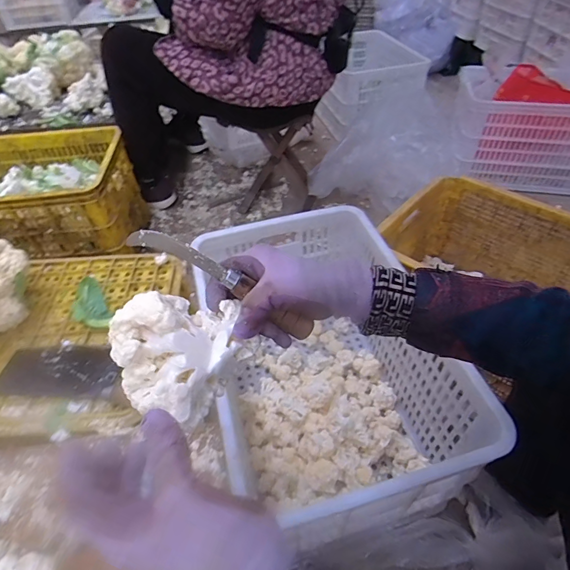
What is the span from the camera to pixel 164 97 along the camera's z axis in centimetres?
106.0

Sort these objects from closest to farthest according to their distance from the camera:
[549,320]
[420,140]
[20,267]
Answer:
1. [549,320]
2. [20,267]
3. [420,140]

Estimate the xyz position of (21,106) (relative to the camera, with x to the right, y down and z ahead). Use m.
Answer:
(-0.896, -0.605, 1.300)

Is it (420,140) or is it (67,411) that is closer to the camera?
(67,411)

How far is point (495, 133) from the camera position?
133.4cm

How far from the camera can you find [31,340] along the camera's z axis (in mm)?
610

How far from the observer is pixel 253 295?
12.77 inches

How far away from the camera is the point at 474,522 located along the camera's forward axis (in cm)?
61.1

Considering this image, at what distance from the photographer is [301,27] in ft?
3.039

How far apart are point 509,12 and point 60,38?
2.283m

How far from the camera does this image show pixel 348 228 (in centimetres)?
83.3

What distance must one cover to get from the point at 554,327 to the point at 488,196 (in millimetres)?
709

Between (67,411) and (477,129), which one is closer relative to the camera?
(67,411)

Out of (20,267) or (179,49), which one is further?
(179,49)

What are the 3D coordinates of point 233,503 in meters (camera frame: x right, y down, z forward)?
(-0.030, 0.128, 0.224)

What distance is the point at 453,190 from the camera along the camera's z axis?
972 mm

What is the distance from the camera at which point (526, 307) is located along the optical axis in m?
0.322

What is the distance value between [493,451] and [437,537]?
229 mm

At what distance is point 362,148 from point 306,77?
295mm

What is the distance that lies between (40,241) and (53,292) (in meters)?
0.430

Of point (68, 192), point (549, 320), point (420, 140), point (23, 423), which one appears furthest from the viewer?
point (420, 140)

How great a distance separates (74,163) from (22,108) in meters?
0.311

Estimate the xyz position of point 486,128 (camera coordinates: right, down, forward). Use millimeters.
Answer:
(694, -539, 1317)
